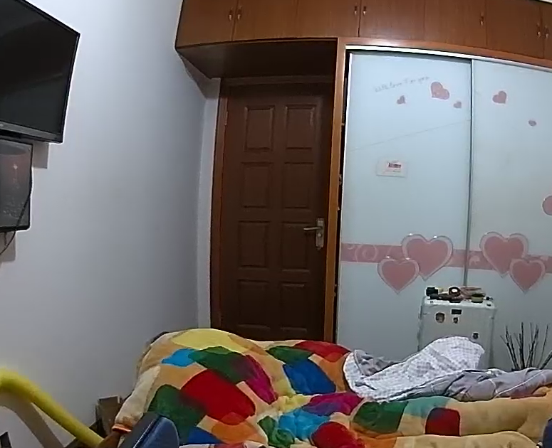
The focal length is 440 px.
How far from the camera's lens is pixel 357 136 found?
2413 millimetres

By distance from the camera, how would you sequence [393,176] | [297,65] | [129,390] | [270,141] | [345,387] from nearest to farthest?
[345,387]
[129,390]
[393,176]
[297,65]
[270,141]

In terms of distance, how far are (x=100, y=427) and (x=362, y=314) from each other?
5.010ft

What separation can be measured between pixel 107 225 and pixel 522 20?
8.495ft

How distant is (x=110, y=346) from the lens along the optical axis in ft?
6.548

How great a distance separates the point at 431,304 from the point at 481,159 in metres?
0.900

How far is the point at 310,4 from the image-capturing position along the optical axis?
2433mm

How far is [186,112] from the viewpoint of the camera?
9.566 ft

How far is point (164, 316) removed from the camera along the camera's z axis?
2.663 meters

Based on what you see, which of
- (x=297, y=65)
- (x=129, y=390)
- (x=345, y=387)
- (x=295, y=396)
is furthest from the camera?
(x=297, y=65)

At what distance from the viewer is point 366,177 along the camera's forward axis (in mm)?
2400

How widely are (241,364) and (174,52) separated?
2.167 meters

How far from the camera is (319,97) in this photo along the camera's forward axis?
307.4cm

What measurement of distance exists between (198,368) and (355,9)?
87.06 inches

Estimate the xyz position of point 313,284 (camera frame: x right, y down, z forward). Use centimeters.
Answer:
(25.8, 42.5, 304.3)

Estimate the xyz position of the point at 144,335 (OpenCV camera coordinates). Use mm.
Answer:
(-768, 606, 2381)

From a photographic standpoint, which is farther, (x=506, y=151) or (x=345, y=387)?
(x=506, y=151)

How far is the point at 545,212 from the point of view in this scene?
2153 mm

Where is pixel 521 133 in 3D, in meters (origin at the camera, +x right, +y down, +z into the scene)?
(1.366, -0.569, 2.192)

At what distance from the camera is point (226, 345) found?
1.227 meters

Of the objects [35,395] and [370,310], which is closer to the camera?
[35,395]

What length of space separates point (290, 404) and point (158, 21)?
2.224 metres

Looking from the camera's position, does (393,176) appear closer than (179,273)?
Yes
